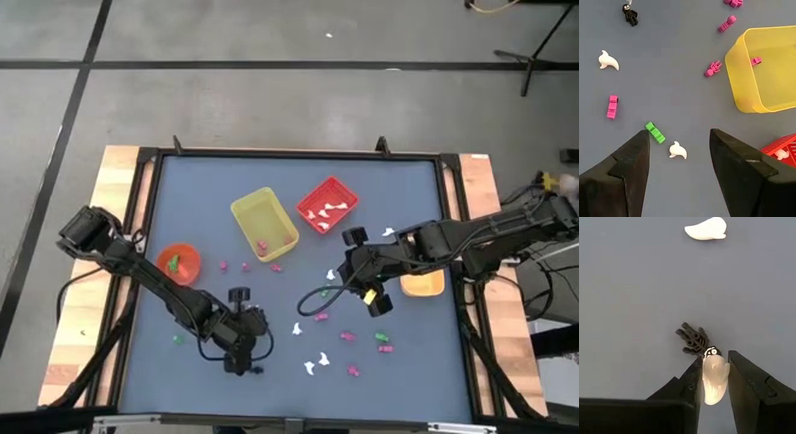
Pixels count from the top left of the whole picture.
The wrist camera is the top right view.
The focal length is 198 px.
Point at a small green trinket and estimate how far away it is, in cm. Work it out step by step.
Location: (655, 133)
Edges: (647, 122), (663, 142)
Size in the image = sqrt((663 - 647)^2 + (142 - 122)^2) = 26 px
Actual size ≈ 3.7 cm
Depth = focal length * actual size / size in the image = 198 * 3.7 / 26 = 28.2 cm
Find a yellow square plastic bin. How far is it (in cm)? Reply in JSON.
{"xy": [787, 67], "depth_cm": 37.1}
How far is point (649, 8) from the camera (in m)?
0.328
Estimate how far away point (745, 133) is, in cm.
33.1
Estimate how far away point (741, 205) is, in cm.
7.4
